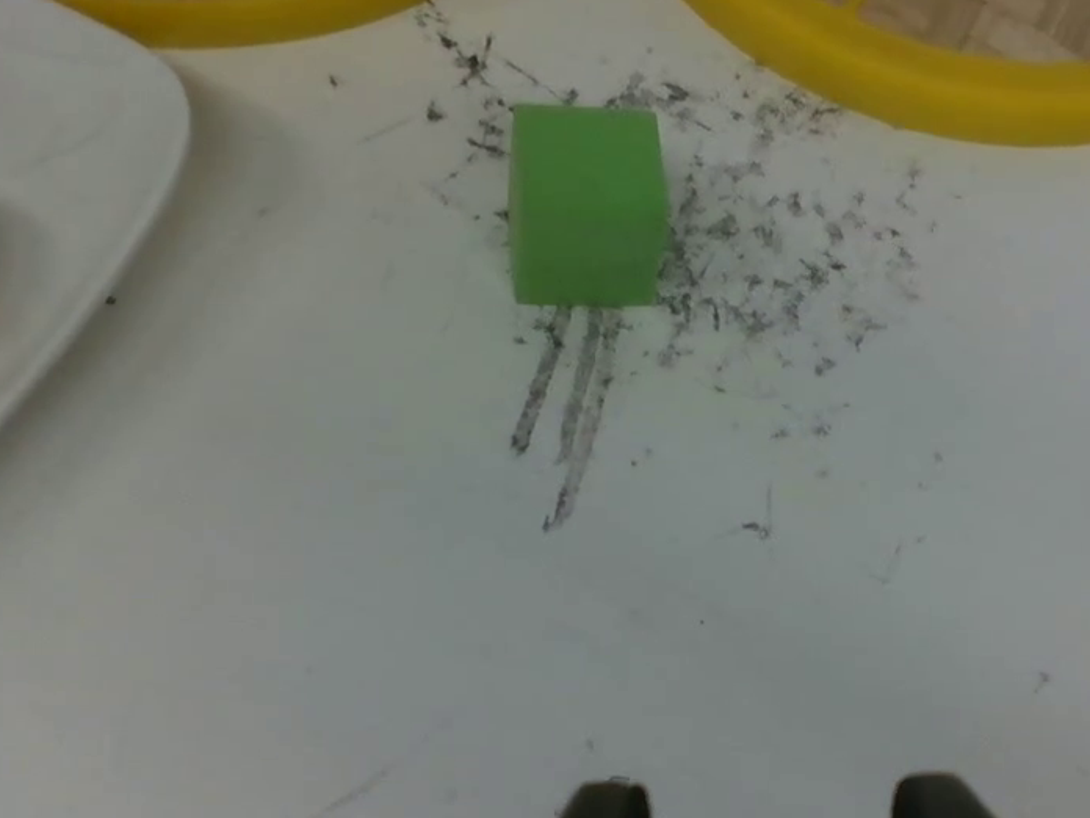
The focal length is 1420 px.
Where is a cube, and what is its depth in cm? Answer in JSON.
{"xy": [586, 204], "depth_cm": 32.8}
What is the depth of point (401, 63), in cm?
38.7
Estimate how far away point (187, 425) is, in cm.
31.7
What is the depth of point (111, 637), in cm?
28.9
